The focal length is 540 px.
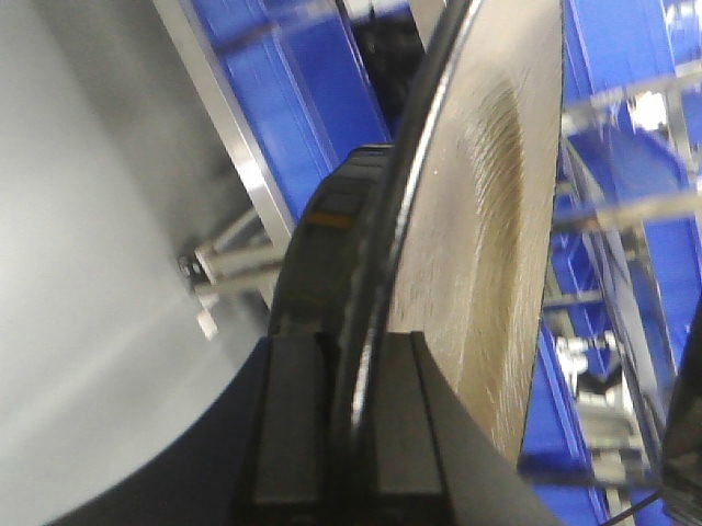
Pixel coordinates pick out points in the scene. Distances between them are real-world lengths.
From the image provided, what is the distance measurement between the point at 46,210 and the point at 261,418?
122.8 centimetres

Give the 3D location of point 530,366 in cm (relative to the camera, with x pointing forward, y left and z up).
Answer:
(26.3, -9.2, -6.1)

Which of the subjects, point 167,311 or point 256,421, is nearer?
point 256,421

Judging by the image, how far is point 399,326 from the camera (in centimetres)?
15.3

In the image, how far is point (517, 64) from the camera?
0.182m

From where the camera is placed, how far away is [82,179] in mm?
1235

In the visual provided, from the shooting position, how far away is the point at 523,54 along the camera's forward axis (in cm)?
18.1

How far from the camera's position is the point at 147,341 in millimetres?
1321

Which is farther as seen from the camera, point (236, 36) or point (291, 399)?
point (236, 36)

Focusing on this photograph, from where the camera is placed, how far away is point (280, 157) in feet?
3.663

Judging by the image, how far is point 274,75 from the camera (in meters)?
1.024

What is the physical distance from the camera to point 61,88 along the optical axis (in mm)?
1219

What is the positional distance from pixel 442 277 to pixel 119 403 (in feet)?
4.004

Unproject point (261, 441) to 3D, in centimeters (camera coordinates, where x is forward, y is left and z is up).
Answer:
(7.9, 1.1, -2.9)

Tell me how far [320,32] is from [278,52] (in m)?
0.094

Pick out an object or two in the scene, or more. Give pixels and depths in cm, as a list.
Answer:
- disk (494,219): 21.6 cm

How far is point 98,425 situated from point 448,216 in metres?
1.212

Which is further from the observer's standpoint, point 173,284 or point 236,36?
point 173,284
